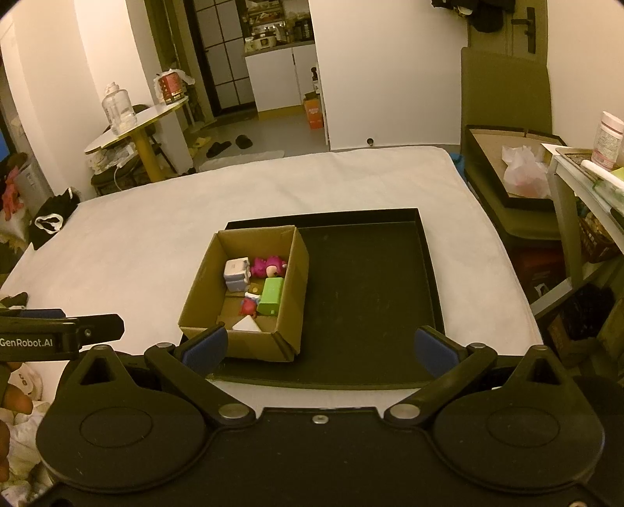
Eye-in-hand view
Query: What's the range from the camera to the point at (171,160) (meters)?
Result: 1.74
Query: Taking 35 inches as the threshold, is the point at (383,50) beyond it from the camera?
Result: Yep
